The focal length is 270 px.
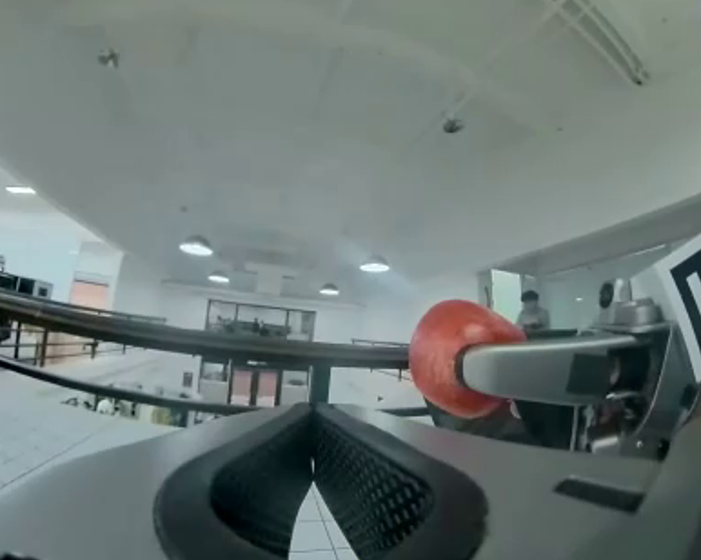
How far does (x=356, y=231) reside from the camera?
5265 millimetres

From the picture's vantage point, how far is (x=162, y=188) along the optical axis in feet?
12.403

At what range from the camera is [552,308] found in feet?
14.787

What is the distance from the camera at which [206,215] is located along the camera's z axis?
182.06 inches

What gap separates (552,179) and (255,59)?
3.558 m

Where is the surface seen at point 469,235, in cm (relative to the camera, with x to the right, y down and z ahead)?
(186.0, -67.8, 413.8)

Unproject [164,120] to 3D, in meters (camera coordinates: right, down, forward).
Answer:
(-2.226, -1.962, 2.568)

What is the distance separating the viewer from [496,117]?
2724mm

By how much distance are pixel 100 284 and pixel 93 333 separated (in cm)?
469.8

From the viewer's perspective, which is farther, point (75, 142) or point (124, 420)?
point (75, 142)

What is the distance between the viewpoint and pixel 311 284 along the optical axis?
20.182 feet

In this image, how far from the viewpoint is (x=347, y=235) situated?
17.677 ft

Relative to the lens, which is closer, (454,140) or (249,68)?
(249,68)

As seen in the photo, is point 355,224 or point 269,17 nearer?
point 269,17

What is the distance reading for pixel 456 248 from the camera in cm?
438.3

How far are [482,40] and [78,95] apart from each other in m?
4.094

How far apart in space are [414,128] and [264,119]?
5.827ft
